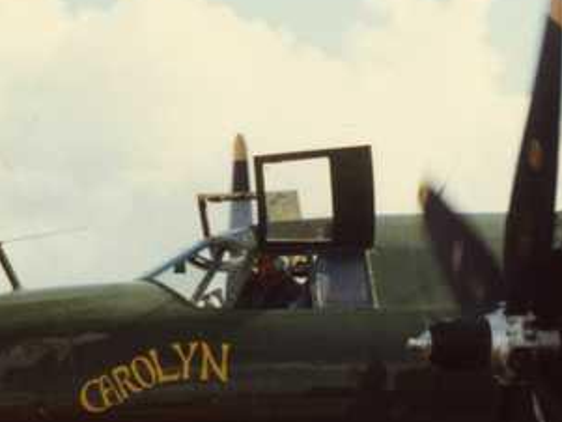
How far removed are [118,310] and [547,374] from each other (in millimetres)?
3696

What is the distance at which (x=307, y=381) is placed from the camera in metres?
17.5

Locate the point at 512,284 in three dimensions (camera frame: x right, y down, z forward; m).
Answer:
(1.76, 0.56, 16.48)

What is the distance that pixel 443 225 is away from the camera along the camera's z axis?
58.9ft

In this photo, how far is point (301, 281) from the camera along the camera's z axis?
59.4ft

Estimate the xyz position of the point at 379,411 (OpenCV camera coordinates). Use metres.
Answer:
(0.80, 1.63, 17.48)

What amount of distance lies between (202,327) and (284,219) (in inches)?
48.8

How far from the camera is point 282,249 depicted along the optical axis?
1813cm

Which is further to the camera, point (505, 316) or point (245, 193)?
point (245, 193)

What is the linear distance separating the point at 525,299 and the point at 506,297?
10.8 inches

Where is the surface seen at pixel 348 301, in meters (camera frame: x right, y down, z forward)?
(0.56, 0.75, 17.90)

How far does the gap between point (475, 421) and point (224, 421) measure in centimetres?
202

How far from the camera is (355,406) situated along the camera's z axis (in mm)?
17462

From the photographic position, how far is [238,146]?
21505 mm

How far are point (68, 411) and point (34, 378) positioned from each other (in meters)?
0.39

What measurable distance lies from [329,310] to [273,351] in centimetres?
62

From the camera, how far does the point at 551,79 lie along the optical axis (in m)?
16.6

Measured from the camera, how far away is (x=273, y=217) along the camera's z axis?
18231 mm

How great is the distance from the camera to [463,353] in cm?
1605
